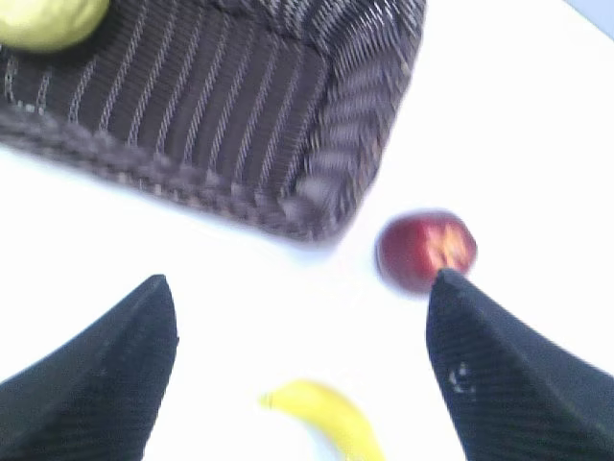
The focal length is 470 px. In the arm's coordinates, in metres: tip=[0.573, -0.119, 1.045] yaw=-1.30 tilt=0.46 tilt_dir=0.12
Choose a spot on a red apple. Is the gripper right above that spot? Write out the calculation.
Red apple: at (426, 250)
Spot straight below the gripper: (275, 254)
Error right in the image ≈ 0.102 m
Error up in the image ≈ 0.006 m
Image right, in the arm's axes = (cos(yaw), sin(yaw)) = (cos(-1.30), sin(-1.30)) = (0.267, -0.964)
Image up, in the arm's axes = (-sin(yaw), cos(yaw)) = (0.964, 0.267)
Move = error right × image right + error up × image up = 0.102 × (0.267, -0.964) + 0.006 × (0.964, 0.267) = (0.033, -0.097) m
Target = tip + move = (0.573, -0.119) + (0.033, -0.097) = (0.606, -0.216) m
Length of the move = √(0.033² + (-0.097)²) = 0.102 m
Lined up (within 0.02 m)? 0.102 ≥ 0.02, so no
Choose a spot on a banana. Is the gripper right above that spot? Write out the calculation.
Banana: at (322, 417)
Spot straight below the gripper: (275, 254)
Error right in the image ≈ 0.035 m
Error up in the image ≈ -0.123 m
Image right, in the arm's axes = (cos(yaw), sin(yaw)) = (cos(-1.30), sin(-1.30)) = (0.267, -0.964)
Image up, in the arm's axes = (-sin(yaw), cos(yaw)) = (0.964, 0.267)
Move = error right × image right + error up × image up = 0.035 × (0.267, -0.964) + (-0.123) × (0.964, 0.267) = (-0.109, -0.067) m
Target = tip + move = (0.573, -0.119) + (-0.109, -0.067) = (0.464, -0.186) m
Length of the move = √((-0.109)² + (-0.067)²) = 0.128 m
Lined up (within 0.02 m)? 0.128 ≥ 0.02, so no
